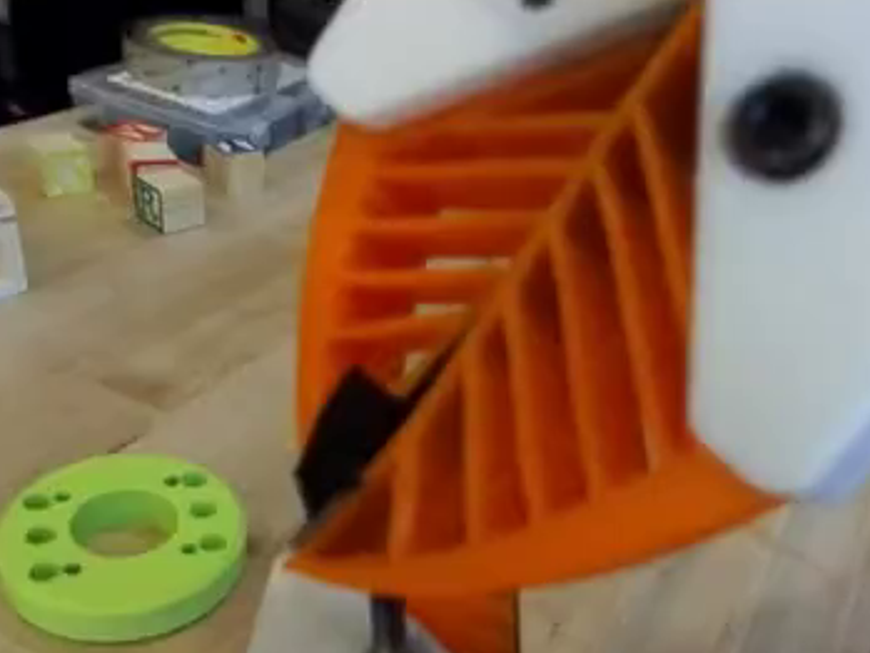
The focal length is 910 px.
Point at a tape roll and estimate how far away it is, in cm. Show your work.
Pixel: (195, 56)
Edge pixels: (125, 57), (267, 57)
Size in pixels = 267 - 125 = 142 px
True size ~ 10.1 cm
Distance from the camera = focal length * true size / size in pixels = 910 * 10.1 / 142 = 64.7 cm
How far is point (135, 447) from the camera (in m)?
0.410
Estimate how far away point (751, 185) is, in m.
0.098
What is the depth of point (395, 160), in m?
0.137
